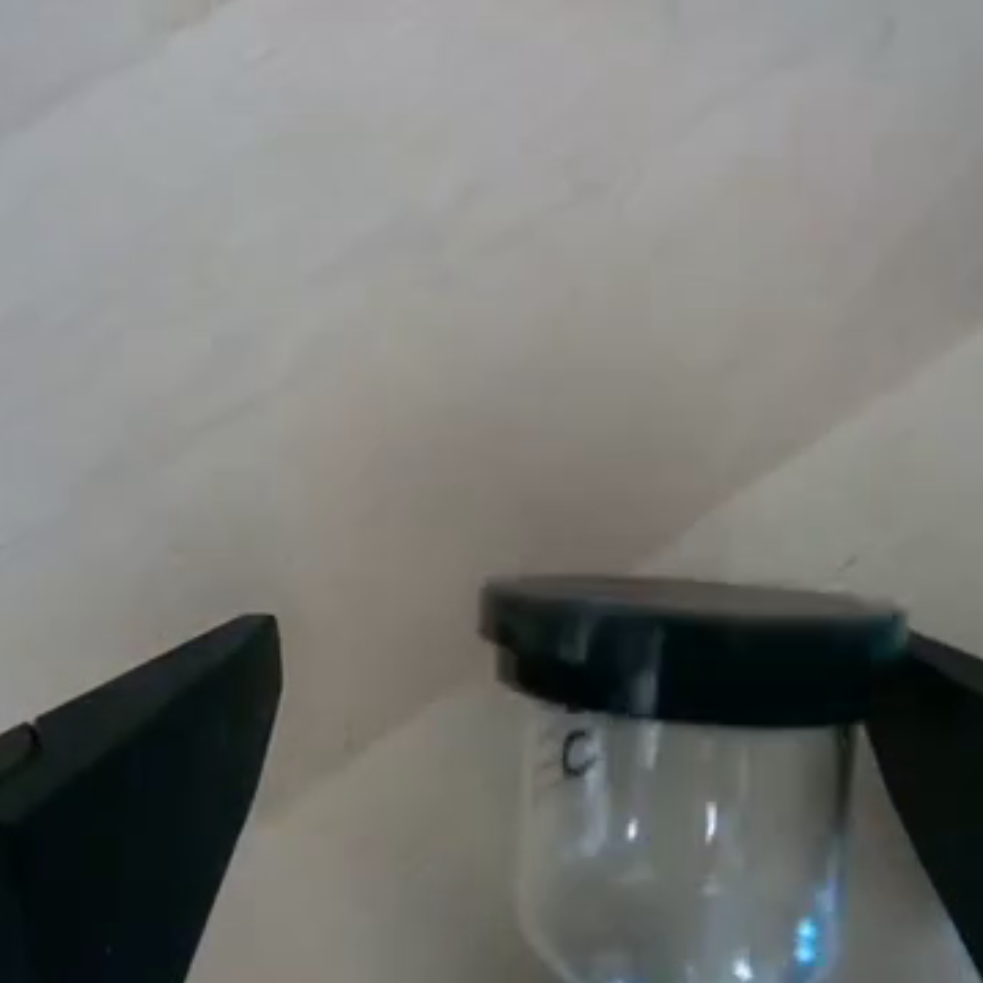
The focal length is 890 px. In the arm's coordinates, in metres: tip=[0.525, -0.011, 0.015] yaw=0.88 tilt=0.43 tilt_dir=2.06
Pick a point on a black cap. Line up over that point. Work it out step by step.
Black cap: pixel (696, 619)
Where the gripper would land: (565, 658)
Offset right in the image: about 0.006 m
Offset up in the image: about 0.007 m
Image right, in the arm's axes = (cos(yaw), sin(yaw)) = (cos(0.88), sin(0.88)) = (0.637, 0.771)
Image up, in the arm's axes = (-sin(yaw), cos(yaw)) = (-0.771, 0.637)
Move = offset right * image right + offset up * image up = 0.006 * (0.637, 0.771) + 0.007 * (-0.771, 0.637) = (-0.002, 0.009) m
Target = tip + move = (0.525, -0.011) + (-0.002, 0.009) = (0.523, -0.002) m
Distance to move = sqrt((-0.002)^2 + 0.009^2) = 0.009 m
Lined up before the move (within 0.02 m)? 0.009 < 0.02, so yes
